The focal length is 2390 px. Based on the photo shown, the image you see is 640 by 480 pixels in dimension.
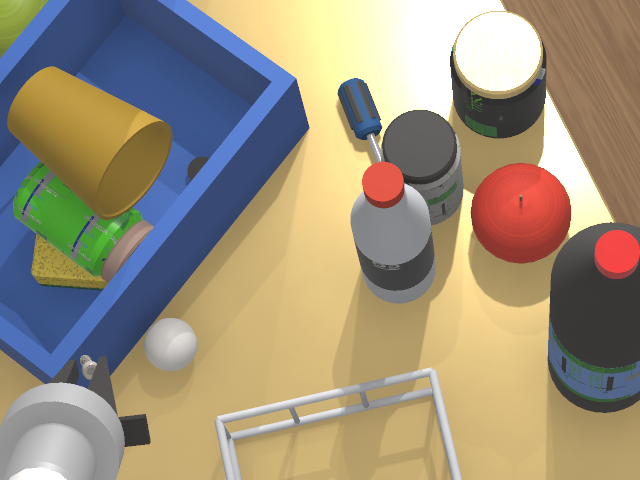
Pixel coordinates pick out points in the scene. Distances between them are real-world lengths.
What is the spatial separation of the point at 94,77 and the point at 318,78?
188 mm

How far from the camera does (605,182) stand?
8.871ft

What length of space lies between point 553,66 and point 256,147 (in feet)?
3.044

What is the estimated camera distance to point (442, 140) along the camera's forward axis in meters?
1.836

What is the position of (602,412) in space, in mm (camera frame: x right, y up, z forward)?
(223, -136, 1889)

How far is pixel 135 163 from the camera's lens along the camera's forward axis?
188.8 centimetres

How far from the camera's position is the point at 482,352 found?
6.273ft

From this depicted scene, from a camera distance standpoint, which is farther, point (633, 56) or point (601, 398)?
point (633, 56)

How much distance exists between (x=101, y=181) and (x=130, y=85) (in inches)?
8.16

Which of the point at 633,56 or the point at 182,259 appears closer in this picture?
the point at 182,259

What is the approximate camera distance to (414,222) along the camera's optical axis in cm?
178.0

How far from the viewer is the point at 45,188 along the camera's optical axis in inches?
73.74

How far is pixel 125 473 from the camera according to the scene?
6.261ft

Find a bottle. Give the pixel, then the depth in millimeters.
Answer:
(393, 236), 1776 millimeters

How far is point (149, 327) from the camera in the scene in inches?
76.40

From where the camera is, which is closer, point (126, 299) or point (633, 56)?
point (126, 299)

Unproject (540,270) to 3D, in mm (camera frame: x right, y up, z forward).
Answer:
(178, -25, 1927)

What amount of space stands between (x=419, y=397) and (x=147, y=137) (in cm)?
29.8
